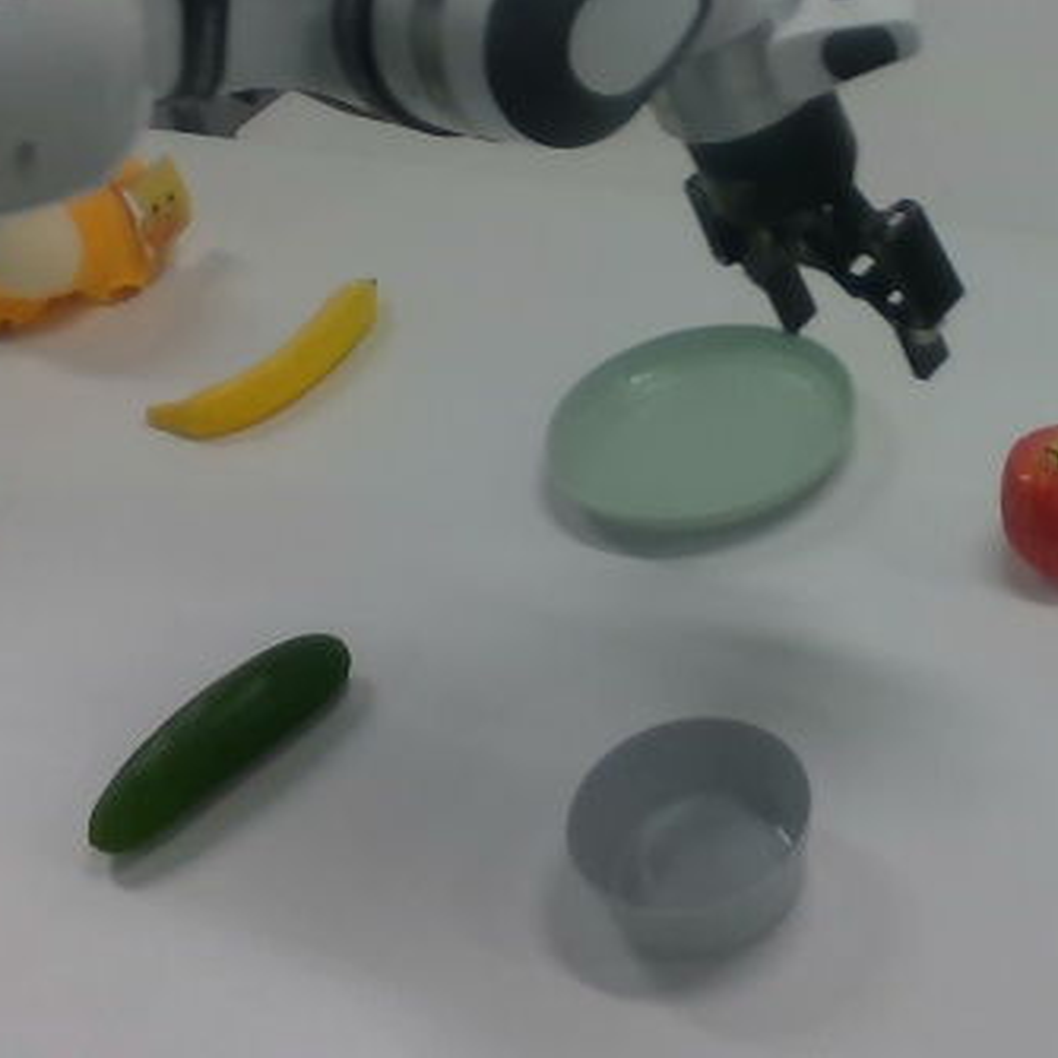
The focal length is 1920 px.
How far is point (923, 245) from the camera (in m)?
0.878
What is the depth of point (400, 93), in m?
0.781
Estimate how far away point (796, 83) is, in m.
0.831
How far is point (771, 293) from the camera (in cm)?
98.4
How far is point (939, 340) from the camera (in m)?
0.923
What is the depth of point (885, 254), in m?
0.870
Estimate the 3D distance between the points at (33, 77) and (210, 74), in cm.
18.6
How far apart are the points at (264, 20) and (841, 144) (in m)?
0.264
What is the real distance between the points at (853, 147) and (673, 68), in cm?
11.0
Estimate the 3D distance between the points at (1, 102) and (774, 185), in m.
0.384
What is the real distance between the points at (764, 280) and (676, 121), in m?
0.159
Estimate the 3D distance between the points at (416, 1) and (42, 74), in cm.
20.1
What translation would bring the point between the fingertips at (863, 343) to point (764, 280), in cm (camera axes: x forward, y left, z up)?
1.0, 4.9, 3.2
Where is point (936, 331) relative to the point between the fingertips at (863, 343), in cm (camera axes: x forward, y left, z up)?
-5.4, -3.0, 0.7
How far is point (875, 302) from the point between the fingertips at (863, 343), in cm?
6.9
